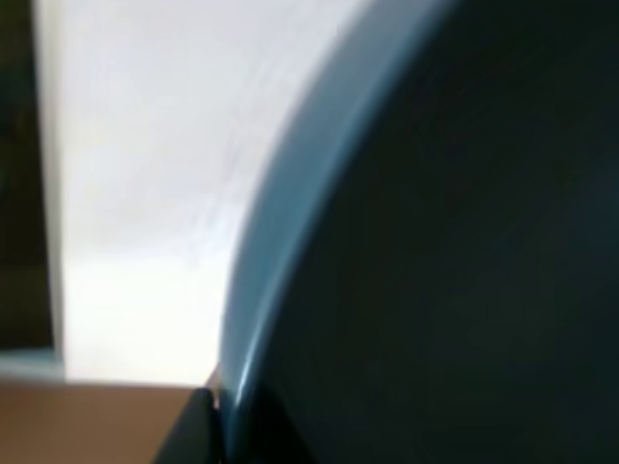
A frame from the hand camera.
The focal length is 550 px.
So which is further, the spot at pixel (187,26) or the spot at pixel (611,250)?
spot at pixel (187,26)

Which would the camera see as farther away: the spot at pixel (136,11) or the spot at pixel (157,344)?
spot at pixel (157,344)

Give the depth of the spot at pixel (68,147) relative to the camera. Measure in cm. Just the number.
63.1

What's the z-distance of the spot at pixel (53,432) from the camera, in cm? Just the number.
124.6

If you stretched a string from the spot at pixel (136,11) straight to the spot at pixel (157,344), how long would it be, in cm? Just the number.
83.0

